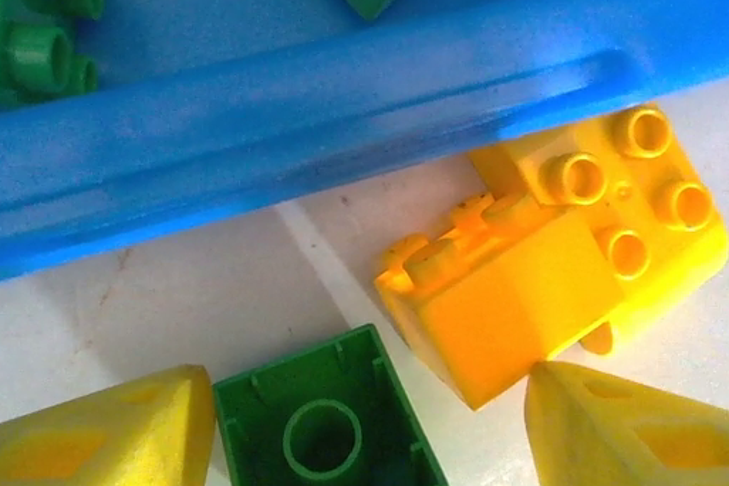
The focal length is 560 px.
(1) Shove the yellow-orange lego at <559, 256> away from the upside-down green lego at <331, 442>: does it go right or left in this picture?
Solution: right
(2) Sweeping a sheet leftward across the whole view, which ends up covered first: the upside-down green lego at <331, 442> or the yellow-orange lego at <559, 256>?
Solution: the yellow-orange lego
